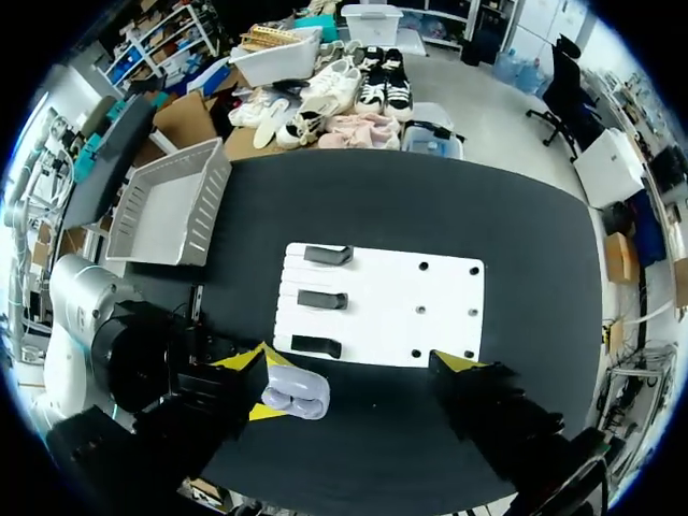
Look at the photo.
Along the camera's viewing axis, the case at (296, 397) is 13.0 centimeters out.
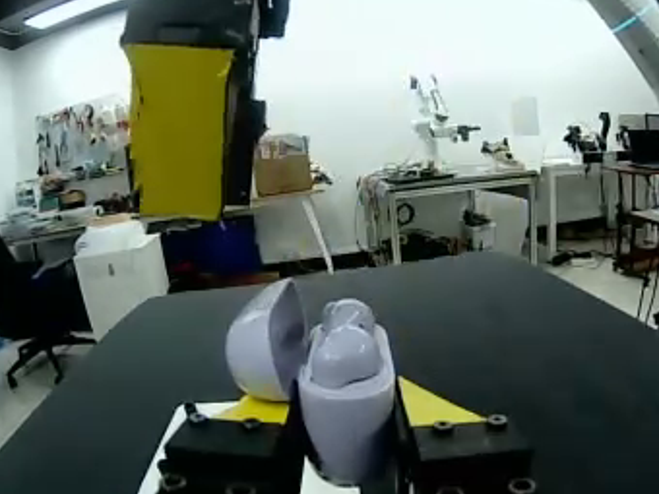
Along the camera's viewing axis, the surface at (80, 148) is 293.7 centimeters out.
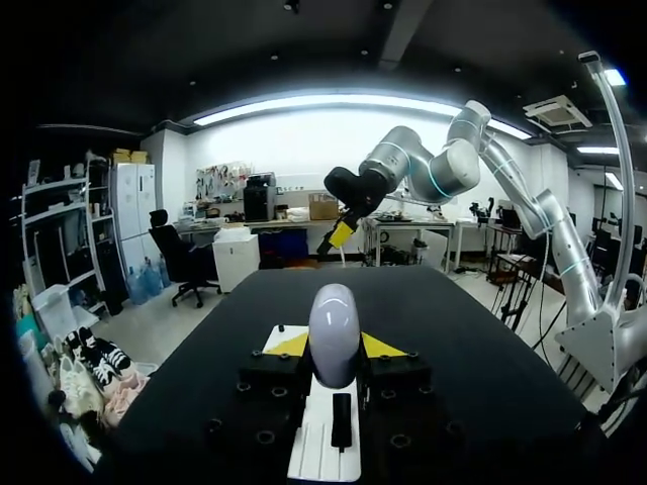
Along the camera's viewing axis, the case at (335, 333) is 9.0 centimeters out.
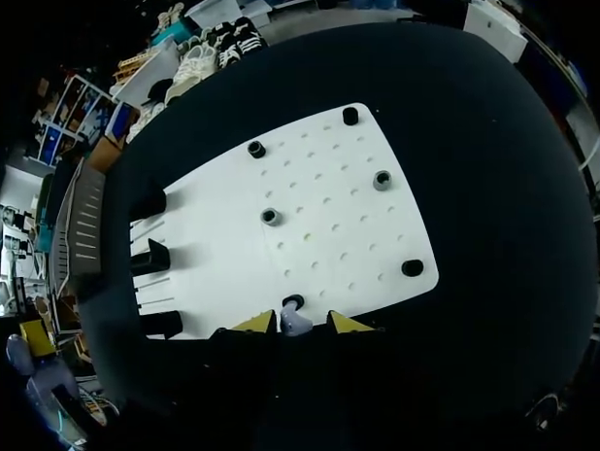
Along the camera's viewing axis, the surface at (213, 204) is 16.6 centimeters out.
